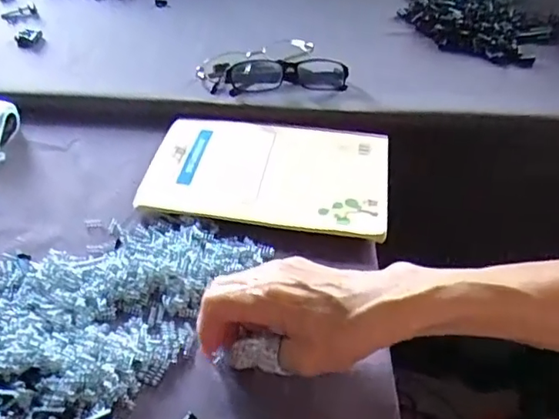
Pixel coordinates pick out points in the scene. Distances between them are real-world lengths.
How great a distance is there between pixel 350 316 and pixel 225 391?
9.4 centimetres

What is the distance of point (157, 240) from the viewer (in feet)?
1.44

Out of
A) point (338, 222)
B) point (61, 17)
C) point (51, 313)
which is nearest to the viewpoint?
point (51, 313)

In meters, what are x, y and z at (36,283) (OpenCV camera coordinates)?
(-0.175, 0.053, 0.399)

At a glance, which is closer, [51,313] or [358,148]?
[51,313]

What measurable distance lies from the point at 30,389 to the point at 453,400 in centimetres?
61.7

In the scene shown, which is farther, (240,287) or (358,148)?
(358,148)

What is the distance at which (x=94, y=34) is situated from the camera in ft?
2.29

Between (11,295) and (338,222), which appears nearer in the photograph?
(11,295)

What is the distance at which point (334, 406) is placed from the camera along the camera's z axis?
0.35 metres

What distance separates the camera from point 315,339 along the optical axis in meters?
0.32

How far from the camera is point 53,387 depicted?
339mm

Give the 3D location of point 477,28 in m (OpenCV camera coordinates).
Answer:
(0.241, -0.220, 0.664)

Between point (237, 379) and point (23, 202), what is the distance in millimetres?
259

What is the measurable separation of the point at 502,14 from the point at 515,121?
218mm

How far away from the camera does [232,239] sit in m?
0.44

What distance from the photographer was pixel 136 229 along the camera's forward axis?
1.474ft

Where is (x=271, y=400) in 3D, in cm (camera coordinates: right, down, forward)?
(-0.5, 11.7, 34.7)

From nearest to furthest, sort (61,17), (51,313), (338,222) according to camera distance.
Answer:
(51,313), (338,222), (61,17)

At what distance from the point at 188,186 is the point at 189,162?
0.03 m

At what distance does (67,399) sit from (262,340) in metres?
0.12

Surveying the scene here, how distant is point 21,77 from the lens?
2.025 feet

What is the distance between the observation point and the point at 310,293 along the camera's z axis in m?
0.32
